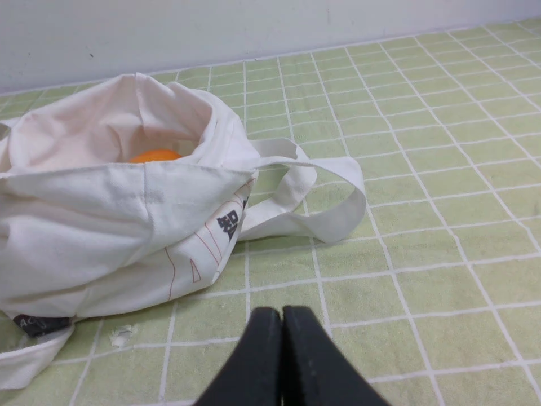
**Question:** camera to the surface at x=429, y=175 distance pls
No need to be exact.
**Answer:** around 45 cm

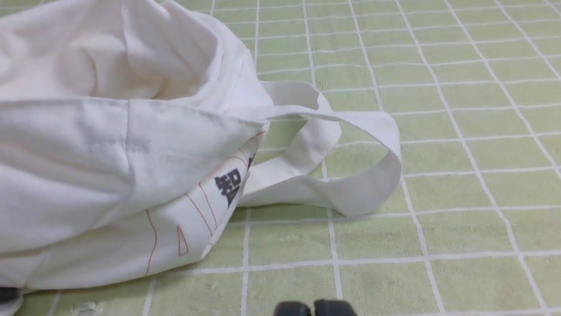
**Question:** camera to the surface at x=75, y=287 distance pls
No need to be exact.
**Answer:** around 33 cm

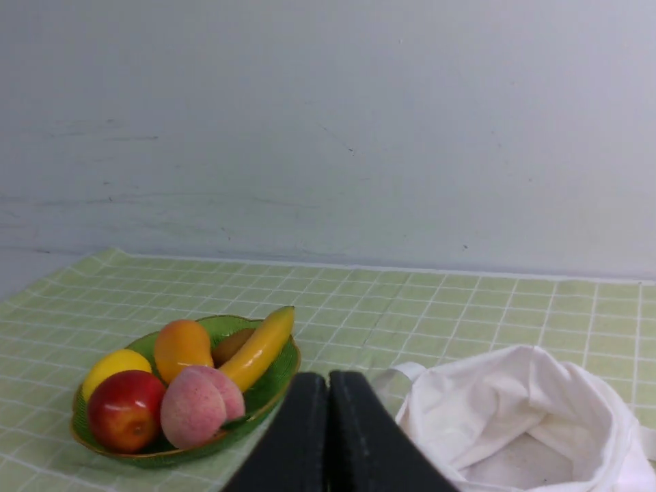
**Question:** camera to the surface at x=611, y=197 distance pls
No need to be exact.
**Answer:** around 78 cm

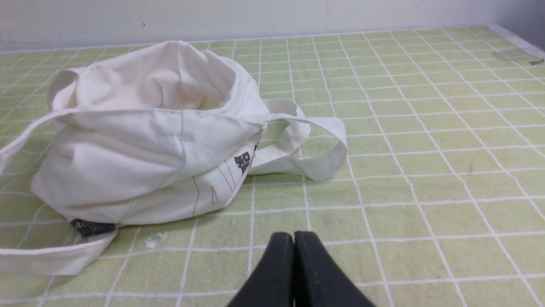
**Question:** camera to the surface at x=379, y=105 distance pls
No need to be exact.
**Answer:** around 51 cm

